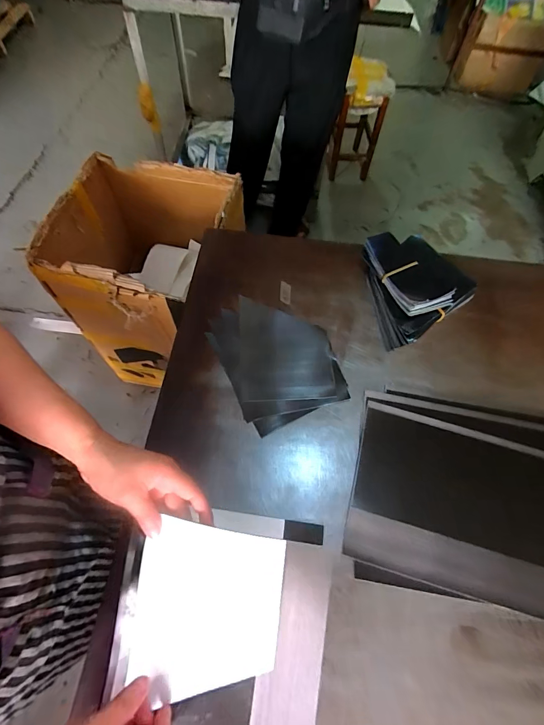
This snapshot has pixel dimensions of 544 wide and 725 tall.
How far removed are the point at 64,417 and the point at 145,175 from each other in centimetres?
93.9

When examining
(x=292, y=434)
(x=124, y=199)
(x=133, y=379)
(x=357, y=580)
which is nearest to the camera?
(x=357, y=580)

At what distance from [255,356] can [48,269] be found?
23.43 inches

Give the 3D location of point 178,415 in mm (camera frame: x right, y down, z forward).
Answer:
(-132, 75, 506)

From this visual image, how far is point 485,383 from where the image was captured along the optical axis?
0.55m

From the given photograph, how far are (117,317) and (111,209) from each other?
1.454 feet

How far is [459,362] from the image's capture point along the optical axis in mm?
572

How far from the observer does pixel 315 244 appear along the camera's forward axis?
70.4 cm

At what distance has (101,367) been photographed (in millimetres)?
1433

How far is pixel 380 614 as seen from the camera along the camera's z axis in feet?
1.32

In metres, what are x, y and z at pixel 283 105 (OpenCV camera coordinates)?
(0.042, -0.930, 1.290)

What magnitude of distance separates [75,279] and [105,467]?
66.6 centimetres

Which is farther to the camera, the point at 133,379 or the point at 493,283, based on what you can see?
the point at 133,379

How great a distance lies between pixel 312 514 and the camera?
45.3cm

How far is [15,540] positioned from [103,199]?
112.0 cm

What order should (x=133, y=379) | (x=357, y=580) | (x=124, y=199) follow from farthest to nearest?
(x=133, y=379), (x=124, y=199), (x=357, y=580)

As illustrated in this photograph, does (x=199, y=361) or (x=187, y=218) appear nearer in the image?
(x=199, y=361)

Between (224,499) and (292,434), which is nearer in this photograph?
(224,499)

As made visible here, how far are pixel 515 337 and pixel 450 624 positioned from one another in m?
0.45

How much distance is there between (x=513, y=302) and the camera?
640 mm

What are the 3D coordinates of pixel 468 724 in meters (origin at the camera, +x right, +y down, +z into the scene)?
(0.201, 0.372, 0.365)

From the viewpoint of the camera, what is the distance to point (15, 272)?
157.7 centimetres

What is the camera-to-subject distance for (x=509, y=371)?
0.56m
